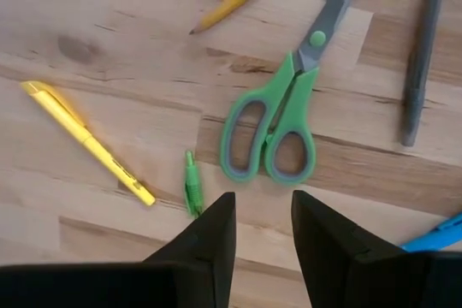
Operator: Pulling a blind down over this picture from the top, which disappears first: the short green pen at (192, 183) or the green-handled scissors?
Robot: the green-handled scissors
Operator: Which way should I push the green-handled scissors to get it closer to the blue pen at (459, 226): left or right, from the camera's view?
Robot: right
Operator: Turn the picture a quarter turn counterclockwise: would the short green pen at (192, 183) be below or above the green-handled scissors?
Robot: below
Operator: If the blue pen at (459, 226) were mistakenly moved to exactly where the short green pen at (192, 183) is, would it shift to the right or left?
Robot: left
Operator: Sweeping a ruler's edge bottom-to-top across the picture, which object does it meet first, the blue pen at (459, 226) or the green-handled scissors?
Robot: the blue pen
